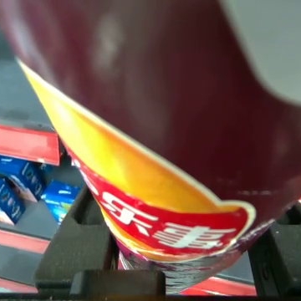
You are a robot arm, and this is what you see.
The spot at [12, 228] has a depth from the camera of 27 in.
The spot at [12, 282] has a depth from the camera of 39 in.
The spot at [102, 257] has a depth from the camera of 3 in.
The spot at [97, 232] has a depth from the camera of 3 in.
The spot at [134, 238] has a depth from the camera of 3 in.
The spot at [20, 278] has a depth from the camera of 39 in.
